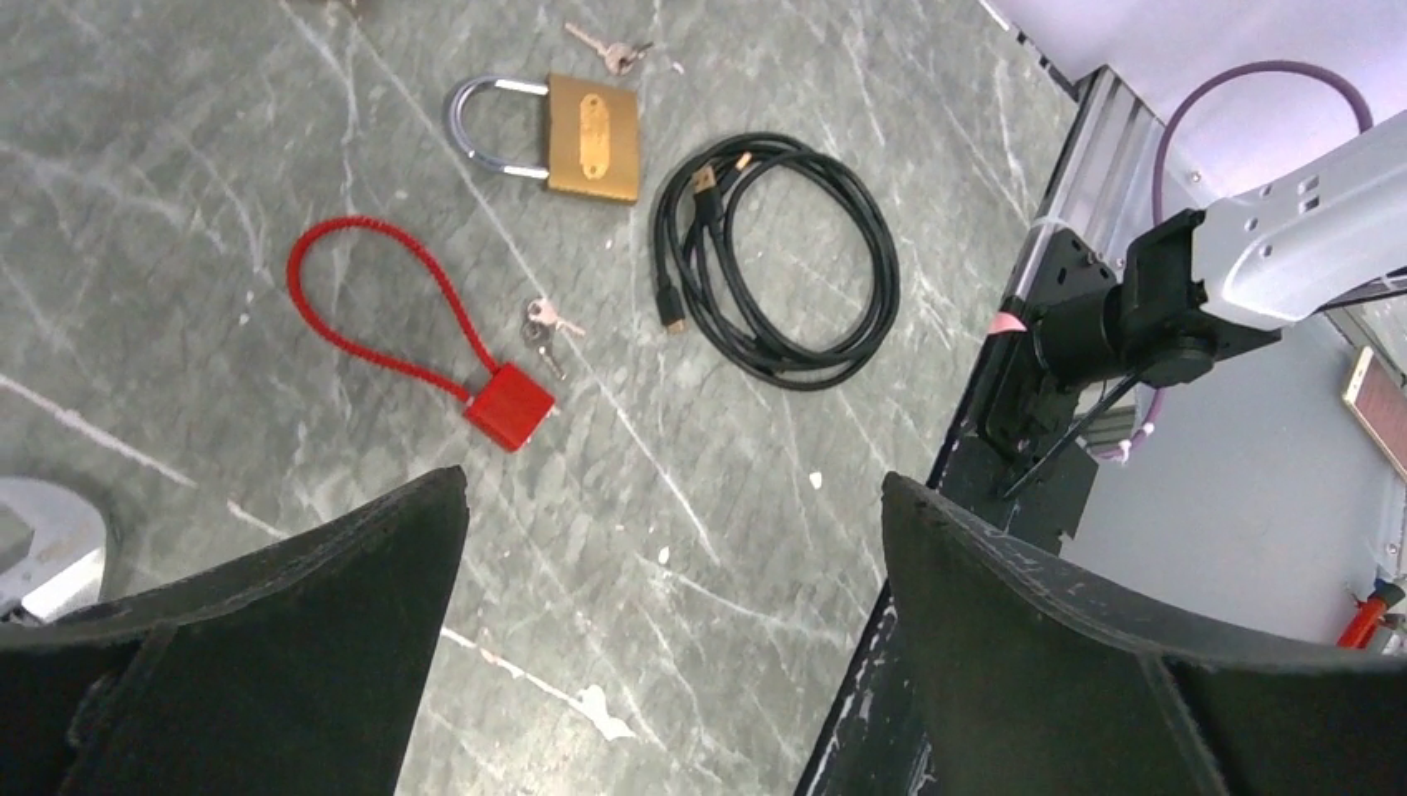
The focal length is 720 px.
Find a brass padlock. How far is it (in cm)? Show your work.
Position in the image: (593, 116)
Edges: (445, 113), (638, 146)
Apparent span = sqrt((638 - 445)^2 + (146 - 113)^2) = 196 px
Actual span ≈ 10.1 cm
Distance from the camera = focal length * actual span / apparent span = 720 * 10.1 / 196 = 37.1 cm
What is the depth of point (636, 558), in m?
0.37
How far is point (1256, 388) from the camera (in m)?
0.65
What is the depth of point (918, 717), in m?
0.43
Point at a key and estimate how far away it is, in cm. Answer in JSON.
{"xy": [535, 332], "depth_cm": 37.1}
